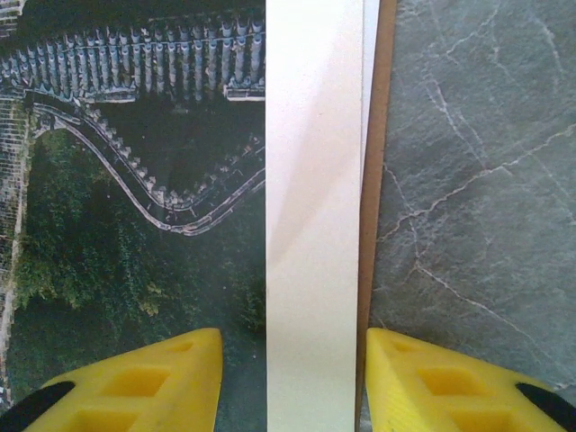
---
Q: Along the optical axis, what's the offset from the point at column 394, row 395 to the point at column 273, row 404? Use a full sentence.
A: The distance from the camera to the point at column 273, row 404 exceeds that to the point at column 394, row 395 by 33 mm.
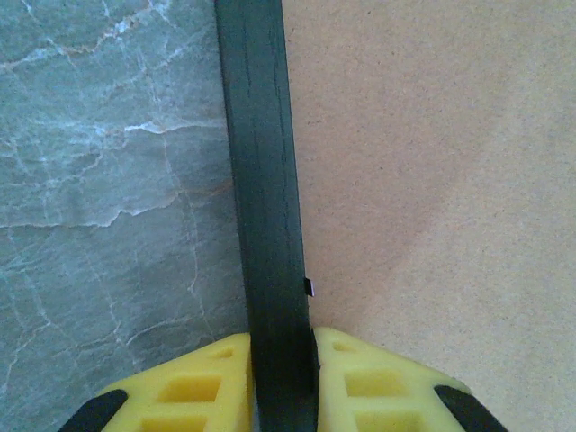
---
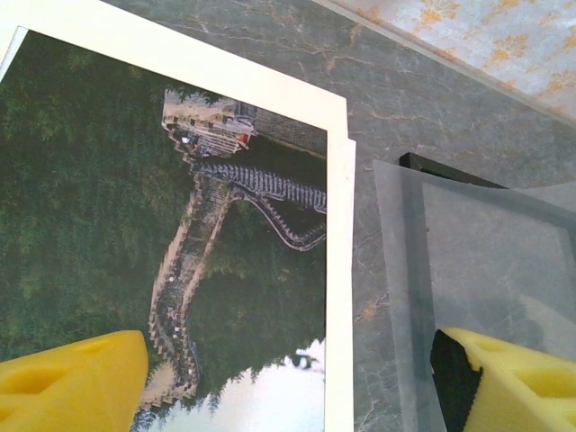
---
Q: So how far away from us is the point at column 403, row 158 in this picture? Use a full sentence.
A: The distance between the lens and the point at column 403, row 158 is 380 mm.
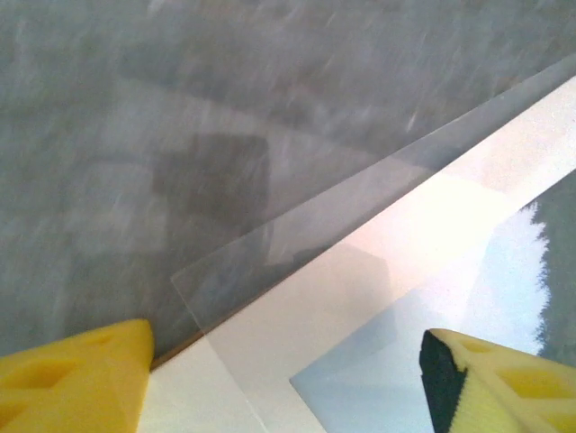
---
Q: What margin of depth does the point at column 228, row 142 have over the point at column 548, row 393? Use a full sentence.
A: The front-to-back separation from the point at column 548, row 393 back to the point at column 228, row 142 is 25 mm.
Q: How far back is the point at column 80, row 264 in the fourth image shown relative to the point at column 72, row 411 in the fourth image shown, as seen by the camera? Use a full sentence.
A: Behind the point at column 72, row 411 in the fourth image shown, at a greater camera distance, sits the point at column 80, row 264 in the fourth image shown, by 27 mm.
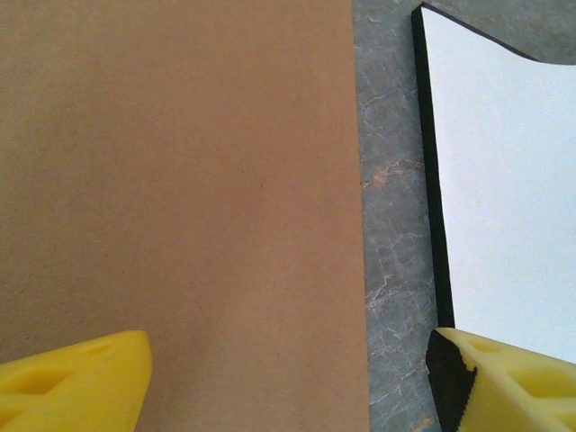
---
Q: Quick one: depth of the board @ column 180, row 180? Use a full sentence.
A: The picture puts the board @ column 180, row 180 at a depth of 191 mm.
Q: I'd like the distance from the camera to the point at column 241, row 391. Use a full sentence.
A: The point at column 241, row 391 sits 182 mm from the camera.
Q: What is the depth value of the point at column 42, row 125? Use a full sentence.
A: The point at column 42, row 125 is at a depth of 167 mm.
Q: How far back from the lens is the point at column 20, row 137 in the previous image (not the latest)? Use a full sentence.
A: The point at column 20, row 137 in the previous image (not the latest) lies at roughly 82 mm from the camera.
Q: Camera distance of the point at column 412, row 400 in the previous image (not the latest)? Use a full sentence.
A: The depth of the point at column 412, row 400 in the previous image (not the latest) is 109 mm.
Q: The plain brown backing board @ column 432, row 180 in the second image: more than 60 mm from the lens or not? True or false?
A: true
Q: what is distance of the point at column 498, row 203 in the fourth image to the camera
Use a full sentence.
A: Measured from the camera, the point at column 498, row 203 in the fourth image is 106 mm away.
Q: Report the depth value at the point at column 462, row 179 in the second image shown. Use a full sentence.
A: The z-distance from the camera to the point at column 462, row 179 in the second image shown is 103 mm.
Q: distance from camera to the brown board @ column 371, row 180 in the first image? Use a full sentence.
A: The brown board @ column 371, row 180 in the first image lies at roughly 88 mm from the camera.
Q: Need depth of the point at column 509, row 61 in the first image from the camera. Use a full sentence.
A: The point at column 509, row 61 in the first image is at a depth of 78 mm.
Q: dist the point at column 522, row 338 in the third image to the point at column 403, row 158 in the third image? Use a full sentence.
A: The direct distance between the point at column 522, row 338 in the third image and the point at column 403, row 158 in the third image works out to 239 mm.
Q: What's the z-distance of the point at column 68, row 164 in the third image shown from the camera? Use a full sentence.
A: The point at column 68, row 164 in the third image shown sits 232 mm from the camera.
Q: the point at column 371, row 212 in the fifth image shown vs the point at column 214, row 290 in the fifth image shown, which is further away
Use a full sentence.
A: Given the point at column 371, row 212 in the fifth image shown and the point at column 214, row 290 in the fifth image shown, the farther one from the lens is the point at column 371, row 212 in the fifth image shown.
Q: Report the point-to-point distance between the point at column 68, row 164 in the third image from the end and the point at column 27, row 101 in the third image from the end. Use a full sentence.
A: Going straight from the point at column 68, row 164 in the third image from the end to the point at column 27, row 101 in the third image from the end covers 51 mm.
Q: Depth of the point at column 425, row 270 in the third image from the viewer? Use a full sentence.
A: The point at column 425, row 270 in the third image appears at a camera distance of 351 mm.
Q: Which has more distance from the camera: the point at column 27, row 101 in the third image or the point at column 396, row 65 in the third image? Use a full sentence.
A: Seen from the camera, of the point at column 396, row 65 in the third image and the point at column 27, row 101 in the third image the further one is the point at column 396, row 65 in the third image.
